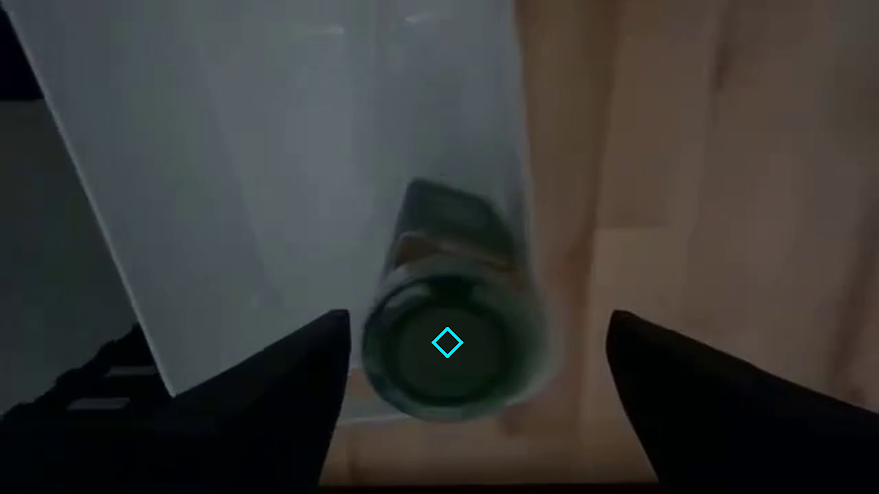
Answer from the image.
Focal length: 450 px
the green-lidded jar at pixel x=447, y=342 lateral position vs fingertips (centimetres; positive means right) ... -1
